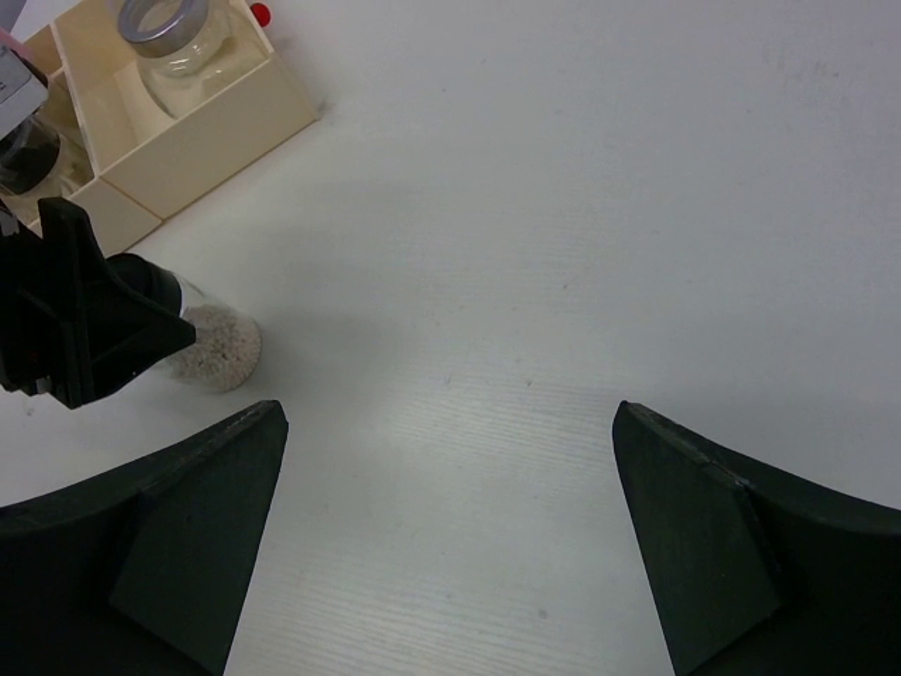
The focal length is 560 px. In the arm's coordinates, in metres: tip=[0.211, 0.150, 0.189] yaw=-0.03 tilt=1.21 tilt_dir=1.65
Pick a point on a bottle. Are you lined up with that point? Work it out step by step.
Bottle: pixel (194, 45)
Spot straight below the gripper: (541, 477)
Offset right in the picture ≈ -0.229 m
Offset up in the picture ≈ 0.311 m
Picture right, in the arm's axes = (cos(yaw), sin(yaw)) = (cos(-0.03), sin(-0.03)) = (1.000, -0.030)
Picture up, in the arm's axes = (-sin(yaw), cos(yaw)) = (0.030, 1.000)
Move = offset right * picture right + offset up * picture up = -0.229 * (1.000, -0.030) + 0.311 * (0.030, 1.000) = (-0.220, 0.318) m
Target = tip + move = (0.211, 0.150) + (-0.220, 0.318) = (-0.009, 0.468) m
Length of the move = sqrt((-0.220)^2 + 0.318^2) = 0.387 m
Lined up (within 0.02 m)? 0.387 >= 0.02, so no
